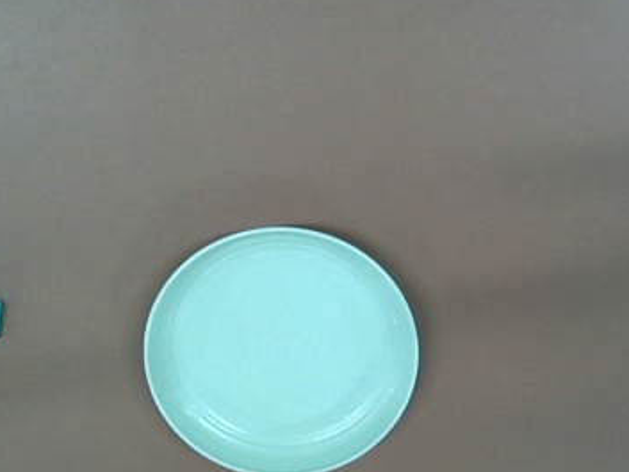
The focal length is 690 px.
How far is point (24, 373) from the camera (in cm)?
52.3
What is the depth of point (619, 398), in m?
0.549
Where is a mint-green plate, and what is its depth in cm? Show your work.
Pixel: (282, 337)
Opposite edges: (145, 352), (417, 352)
Size in pixels = 417 - 145 = 272 px
Physical size: about 19.8 cm
Depth = focal length * physical size / size in pixels = 690 * 19.8 / 272 = 50.2 cm
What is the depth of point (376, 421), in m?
0.527
